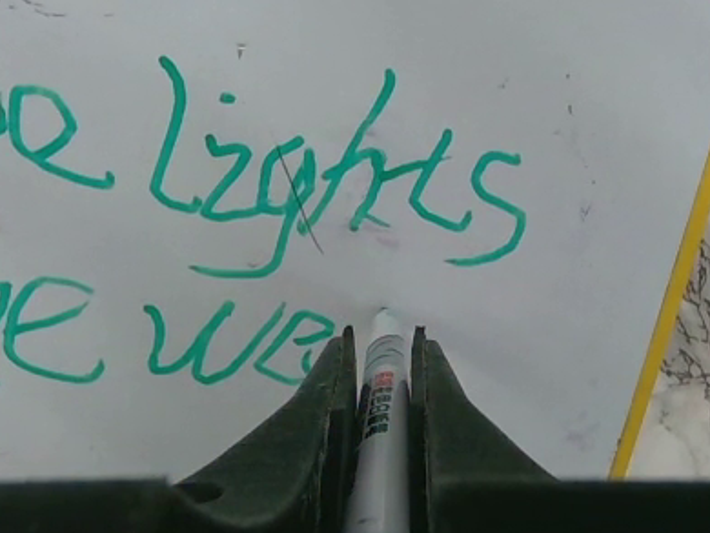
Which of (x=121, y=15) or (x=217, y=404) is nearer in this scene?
(x=121, y=15)

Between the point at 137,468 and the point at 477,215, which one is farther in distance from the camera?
the point at 137,468

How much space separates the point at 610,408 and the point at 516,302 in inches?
2.09

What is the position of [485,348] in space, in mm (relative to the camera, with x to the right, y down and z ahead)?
(40, 25, 216)

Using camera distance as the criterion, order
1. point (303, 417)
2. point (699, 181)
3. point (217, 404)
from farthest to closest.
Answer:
point (217, 404)
point (699, 181)
point (303, 417)

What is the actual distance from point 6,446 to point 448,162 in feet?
0.515

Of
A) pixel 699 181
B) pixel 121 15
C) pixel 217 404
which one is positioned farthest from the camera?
pixel 217 404

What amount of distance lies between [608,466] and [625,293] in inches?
2.61

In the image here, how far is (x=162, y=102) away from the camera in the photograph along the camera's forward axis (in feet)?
0.601

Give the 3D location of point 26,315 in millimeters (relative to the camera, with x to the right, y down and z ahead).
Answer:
(-91, 14, 206)

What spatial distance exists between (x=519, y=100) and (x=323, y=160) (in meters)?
0.055

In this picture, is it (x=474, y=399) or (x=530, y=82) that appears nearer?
(x=530, y=82)

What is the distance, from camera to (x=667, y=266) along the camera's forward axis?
209 millimetres

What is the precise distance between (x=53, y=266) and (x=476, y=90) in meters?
0.123

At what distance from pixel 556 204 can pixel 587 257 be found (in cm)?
2.0

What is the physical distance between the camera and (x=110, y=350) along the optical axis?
21.2cm

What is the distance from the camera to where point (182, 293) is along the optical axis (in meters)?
0.205

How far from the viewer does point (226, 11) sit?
0.574 feet

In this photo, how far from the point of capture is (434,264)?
0.205 meters

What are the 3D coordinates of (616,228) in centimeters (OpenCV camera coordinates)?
(7.6, -1.1, 20.3)

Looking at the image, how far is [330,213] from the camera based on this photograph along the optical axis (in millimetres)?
197

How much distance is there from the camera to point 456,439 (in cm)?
9.6

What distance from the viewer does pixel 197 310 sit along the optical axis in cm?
20.7
